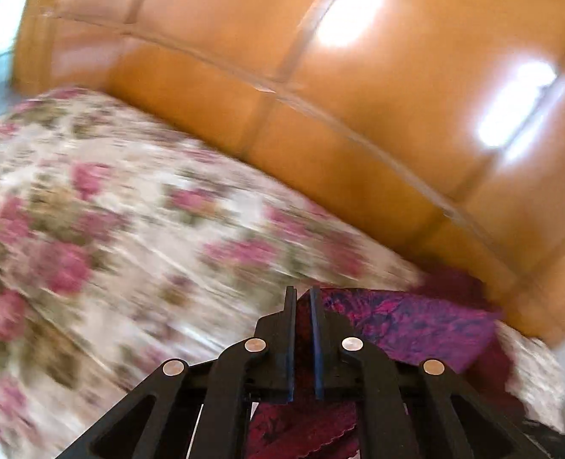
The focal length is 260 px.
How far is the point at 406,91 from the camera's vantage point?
14.05 inches

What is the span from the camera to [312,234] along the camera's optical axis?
37.7cm

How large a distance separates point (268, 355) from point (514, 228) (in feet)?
2.075

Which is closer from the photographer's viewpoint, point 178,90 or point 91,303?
point 91,303

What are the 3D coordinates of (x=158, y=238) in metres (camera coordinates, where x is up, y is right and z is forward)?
(-0.010, -0.136, 0.264)

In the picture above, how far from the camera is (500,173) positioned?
0.374m

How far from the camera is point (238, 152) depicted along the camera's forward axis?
0.512m

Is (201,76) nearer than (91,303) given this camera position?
No

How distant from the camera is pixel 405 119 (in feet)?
1.269

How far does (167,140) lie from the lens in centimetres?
37.1

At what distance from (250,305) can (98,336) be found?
0.519 feet

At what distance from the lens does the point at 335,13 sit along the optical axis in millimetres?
309

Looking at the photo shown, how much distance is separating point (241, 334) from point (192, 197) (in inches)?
7.12

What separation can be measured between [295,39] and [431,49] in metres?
0.226

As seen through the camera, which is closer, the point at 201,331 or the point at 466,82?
the point at 201,331

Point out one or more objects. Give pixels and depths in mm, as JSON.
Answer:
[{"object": "bedspread", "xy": [102, 221], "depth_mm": 239}, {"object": "glossy wooden headboard", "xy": [345, 94], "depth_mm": 394}]

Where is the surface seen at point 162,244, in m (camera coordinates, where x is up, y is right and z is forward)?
(-0.016, -0.130, 0.262)

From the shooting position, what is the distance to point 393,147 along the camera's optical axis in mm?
424
